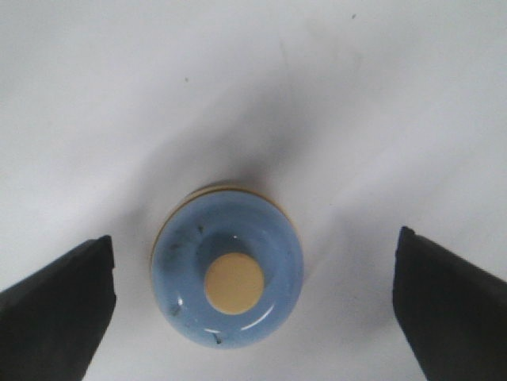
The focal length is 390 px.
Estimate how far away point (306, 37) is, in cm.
17.5
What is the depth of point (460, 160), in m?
0.184
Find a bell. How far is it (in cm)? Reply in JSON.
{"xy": [228, 276], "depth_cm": 12.7}
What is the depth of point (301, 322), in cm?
17.2
